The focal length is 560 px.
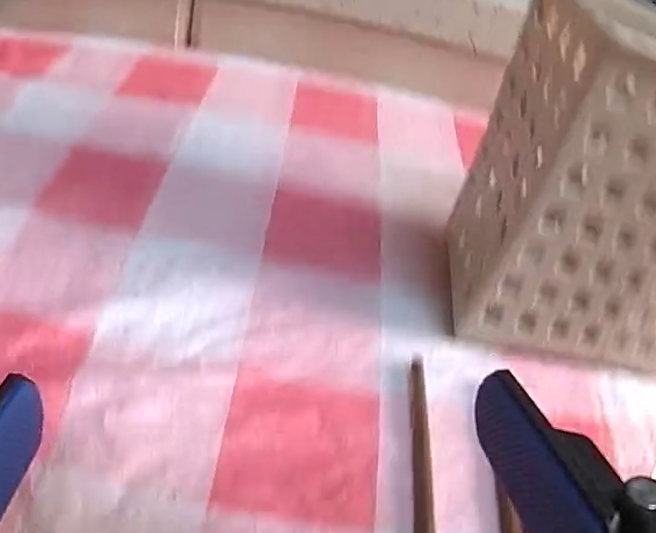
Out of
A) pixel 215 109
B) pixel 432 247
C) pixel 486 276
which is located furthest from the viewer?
pixel 215 109

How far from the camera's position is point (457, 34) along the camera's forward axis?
339 millimetres

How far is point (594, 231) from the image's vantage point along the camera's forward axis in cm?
19.1

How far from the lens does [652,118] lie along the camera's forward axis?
15.4 centimetres

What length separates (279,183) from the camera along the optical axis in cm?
29.0

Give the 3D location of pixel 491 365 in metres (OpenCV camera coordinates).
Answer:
(0.072, 0.044, 0.236)

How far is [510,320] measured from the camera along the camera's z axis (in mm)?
227

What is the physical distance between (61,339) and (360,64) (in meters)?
0.280

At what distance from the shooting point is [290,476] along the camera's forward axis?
0.598ft

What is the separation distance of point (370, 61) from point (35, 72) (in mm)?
232

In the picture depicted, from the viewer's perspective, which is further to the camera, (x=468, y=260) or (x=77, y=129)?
(x=77, y=129)

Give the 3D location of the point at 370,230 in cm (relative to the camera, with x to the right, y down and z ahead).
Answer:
(2.1, -1.8, 28.0)

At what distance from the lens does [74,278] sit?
8.52 inches

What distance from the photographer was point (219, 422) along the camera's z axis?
0.624 ft

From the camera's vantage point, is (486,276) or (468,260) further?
(468,260)

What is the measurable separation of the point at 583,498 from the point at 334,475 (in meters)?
0.121

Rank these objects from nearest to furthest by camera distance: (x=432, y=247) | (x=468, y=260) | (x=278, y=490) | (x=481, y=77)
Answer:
1. (x=278, y=490)
2. (x=468, y=260)
3. (x=432, y=247)
4. (x=481, y=77)

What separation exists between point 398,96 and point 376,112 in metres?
0.035

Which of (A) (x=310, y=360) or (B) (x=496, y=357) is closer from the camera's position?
(A) (x=310, y=360)

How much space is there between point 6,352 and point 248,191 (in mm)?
145

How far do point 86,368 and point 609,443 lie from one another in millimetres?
222

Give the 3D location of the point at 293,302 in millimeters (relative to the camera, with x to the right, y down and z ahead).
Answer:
(-15, 15, 237)

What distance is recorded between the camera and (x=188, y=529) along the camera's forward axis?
0.160 metres
